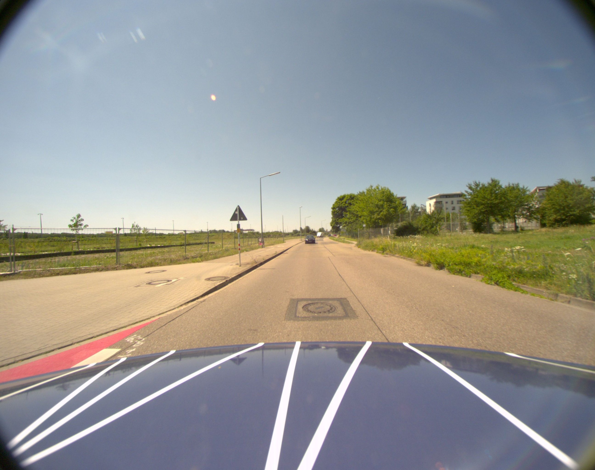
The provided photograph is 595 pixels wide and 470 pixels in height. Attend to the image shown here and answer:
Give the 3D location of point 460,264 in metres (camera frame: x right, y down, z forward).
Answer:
(5.50, 0.90, 7.11)

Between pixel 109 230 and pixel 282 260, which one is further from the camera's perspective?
pixel 282 260

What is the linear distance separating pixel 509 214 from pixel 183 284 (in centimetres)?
5140

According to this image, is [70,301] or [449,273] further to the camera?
[449,273]

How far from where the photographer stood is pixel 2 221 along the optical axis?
2803 centimetres

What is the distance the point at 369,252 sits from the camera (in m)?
17.3

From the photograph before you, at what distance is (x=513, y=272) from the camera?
216 inches

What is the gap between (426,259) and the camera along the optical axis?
908cm

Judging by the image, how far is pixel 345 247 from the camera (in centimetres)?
2350

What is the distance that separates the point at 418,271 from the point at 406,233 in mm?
20342

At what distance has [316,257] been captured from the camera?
1480cm

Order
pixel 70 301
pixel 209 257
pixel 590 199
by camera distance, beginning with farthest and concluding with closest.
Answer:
1. pixel 590 199
2. pixel 209 257
3. pixel 70 301

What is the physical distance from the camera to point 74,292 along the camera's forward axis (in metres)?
6.44

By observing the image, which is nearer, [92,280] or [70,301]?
[70,301]

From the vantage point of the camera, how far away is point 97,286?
23.3ft

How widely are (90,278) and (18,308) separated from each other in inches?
157

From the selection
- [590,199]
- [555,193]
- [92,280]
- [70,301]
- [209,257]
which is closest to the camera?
[70,301]

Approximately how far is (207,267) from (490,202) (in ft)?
133

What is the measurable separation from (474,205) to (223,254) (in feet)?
128

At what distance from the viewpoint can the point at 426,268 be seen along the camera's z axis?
30.0ft

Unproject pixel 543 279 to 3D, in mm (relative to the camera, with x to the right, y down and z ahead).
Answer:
(5873, 1005, 5012)

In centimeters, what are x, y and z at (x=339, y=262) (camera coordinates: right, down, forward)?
(227, 140, 1159)

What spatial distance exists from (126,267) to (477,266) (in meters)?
14.6
